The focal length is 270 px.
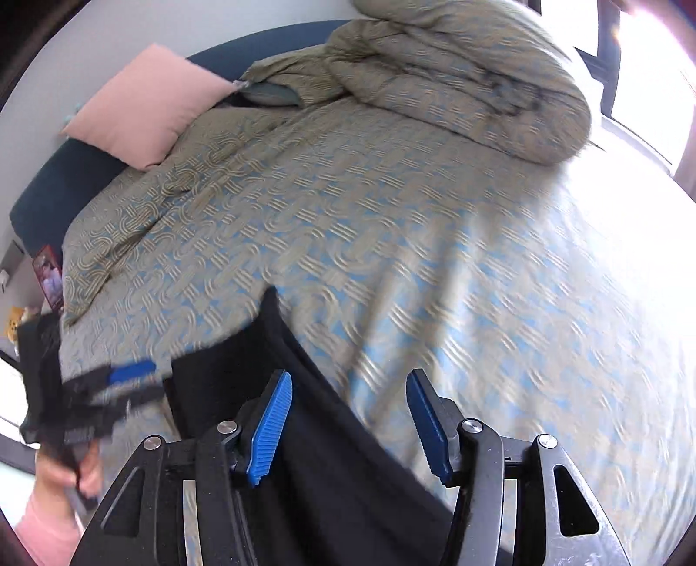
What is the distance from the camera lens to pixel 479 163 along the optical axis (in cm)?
36.7

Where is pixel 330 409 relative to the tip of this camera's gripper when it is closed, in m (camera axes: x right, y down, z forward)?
(-0.017, 0.048, 0.079)

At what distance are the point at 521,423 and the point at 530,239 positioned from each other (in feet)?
0.73

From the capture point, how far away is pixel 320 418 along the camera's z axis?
0.679ft

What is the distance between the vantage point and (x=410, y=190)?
0.34 metres

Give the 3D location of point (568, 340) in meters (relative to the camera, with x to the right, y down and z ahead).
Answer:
(0.224, 0.035, 0.207)

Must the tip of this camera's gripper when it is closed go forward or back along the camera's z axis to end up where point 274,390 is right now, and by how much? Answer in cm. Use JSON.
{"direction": "back", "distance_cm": 2.9}

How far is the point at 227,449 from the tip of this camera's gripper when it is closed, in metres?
0.07

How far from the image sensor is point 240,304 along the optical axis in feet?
0.92

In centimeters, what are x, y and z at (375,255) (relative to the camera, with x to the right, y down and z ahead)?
(2.7, -5.4, 28.9)

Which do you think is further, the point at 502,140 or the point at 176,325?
the point at 502,140

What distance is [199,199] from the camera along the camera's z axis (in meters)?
0.40

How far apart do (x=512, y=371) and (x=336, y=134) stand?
0.51 meters

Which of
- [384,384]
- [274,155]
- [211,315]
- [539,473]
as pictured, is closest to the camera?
[539,473]

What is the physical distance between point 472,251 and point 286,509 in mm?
315

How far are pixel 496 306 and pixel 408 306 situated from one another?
9.1 cm

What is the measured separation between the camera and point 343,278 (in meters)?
0.28

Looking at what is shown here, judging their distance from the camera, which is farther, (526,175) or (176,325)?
(526,175)

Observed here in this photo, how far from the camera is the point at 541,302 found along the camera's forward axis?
0.766 feet

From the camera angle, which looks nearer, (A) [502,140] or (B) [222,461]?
(B) [222,461]

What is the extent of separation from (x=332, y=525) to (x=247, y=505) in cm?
7.5

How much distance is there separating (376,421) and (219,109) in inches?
31.54

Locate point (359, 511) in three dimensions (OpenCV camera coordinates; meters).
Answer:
(0.007, 0.160, 0.165)

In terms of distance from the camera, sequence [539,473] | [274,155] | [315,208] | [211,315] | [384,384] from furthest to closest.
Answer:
[274,155]
[315,208]
[211,315]
[384,384]
[539,473]

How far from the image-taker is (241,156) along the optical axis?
1.474 feet

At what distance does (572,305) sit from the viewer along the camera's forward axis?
0.738ft

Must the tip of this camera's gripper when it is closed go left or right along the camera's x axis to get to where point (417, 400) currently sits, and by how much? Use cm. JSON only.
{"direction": "right", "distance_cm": 2.6}
